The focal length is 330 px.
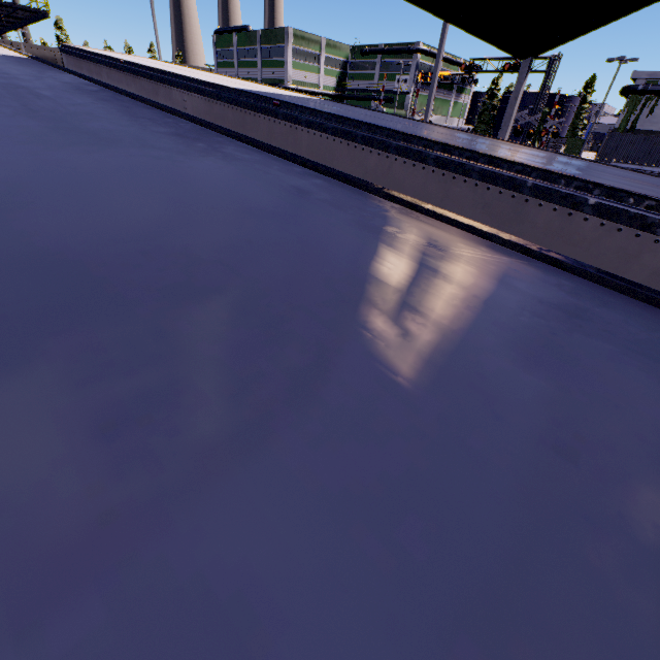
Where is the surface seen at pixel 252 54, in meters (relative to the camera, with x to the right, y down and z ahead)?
(-15.06, -53.37, 63.84)

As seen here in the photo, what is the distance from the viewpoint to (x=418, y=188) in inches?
141

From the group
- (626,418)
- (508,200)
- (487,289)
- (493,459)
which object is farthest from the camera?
(508,200)

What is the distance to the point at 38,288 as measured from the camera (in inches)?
20.0

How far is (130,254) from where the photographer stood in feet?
2.07

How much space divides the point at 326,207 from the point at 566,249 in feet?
8.98

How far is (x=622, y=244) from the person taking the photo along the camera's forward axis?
2.58 metres

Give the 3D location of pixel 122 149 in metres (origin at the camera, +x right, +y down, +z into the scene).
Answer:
(-0.78, -0.68, 1.24)

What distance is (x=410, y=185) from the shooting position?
362 centimetres

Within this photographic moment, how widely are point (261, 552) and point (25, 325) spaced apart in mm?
432

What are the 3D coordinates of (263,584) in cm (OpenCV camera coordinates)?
(-5, 20, 26)

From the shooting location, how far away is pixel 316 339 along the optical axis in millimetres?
510

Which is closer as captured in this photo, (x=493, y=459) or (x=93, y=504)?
(x=93, y=504)

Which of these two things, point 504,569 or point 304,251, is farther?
point 304,251

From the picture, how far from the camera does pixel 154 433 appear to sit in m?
0.35

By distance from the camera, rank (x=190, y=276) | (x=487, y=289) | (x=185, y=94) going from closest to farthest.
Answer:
1. (x=190, y=276)
2. (x=487, y=289)
3. (x=185, y=94)

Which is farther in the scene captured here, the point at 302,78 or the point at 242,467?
the point at 302,78

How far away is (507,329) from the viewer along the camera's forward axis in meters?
0.62

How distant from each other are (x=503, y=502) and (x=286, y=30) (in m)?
76.1

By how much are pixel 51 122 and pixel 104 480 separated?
1.81m

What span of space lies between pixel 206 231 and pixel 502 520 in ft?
2.49

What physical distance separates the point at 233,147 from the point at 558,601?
1.81 meters

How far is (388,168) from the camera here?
3.74m
